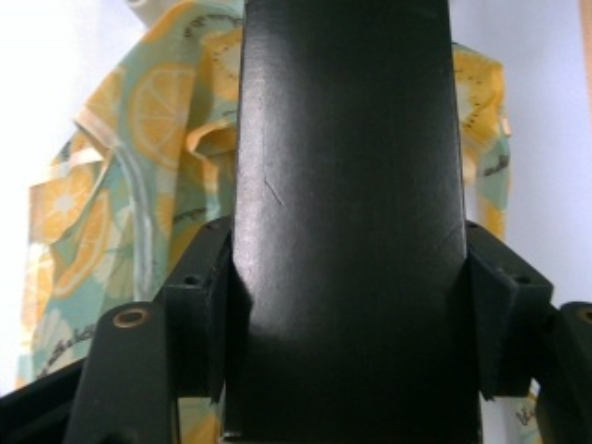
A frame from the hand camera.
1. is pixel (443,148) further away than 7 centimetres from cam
yes
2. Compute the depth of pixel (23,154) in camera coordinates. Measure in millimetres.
About 258 millimetres.
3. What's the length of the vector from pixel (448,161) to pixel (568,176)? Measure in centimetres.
Looks like 16.4 centimetres.
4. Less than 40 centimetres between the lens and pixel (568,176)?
yes
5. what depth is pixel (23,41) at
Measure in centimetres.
Roughly 27.1 centimetres from the viewpoint.
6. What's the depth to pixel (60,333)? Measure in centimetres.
That's 16.0 centimetres.
